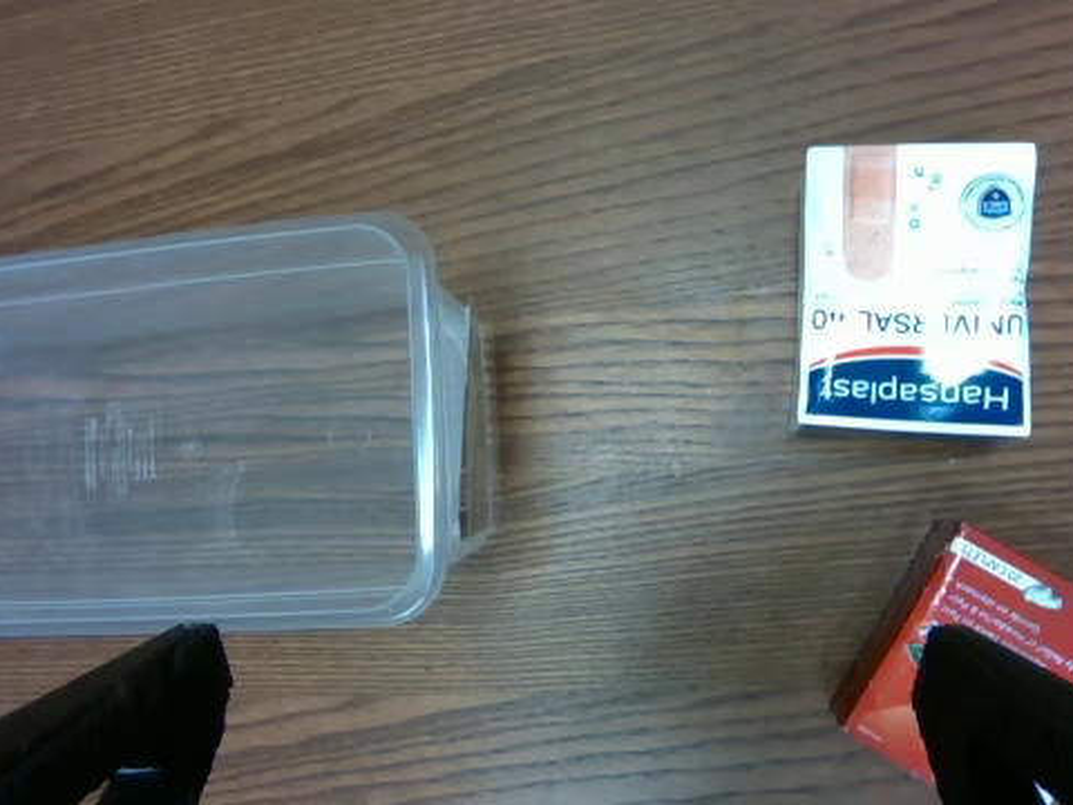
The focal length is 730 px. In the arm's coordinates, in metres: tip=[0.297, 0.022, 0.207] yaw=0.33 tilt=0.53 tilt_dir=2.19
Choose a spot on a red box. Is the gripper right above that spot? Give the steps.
Red box: pixel (973, 584)
Where the gripper would land: (646, 522)
Gap right in the picture ~ 0.116 m
Gap up in the picture ~ -0.016 m
Picture right, in the arm's axes = (cos(yaw), sin(yaw)) = (cos(0.33), sin(0.33)) = (0.946, 0.324)
Picture up, in the arm's axes = (-sin(yaw), cos(yaw)) = (-0.324, 0.946)
Move = gap right * picture right + gap up * picture up = 0.116 * (0.946, 0.324) + (-0.016) * (-0.324, 0.946) = (0.115, 0.022) m
Goal = tip + move = (0.297, 0.022) + (0.115, 0.022) = (0.412, 0.044) m
Distance to move = sqrt(0.115**2 + 0.022**2) = 0.117 m
Lined up (within 0.02 m)? 0.117 >= 0.02, so no
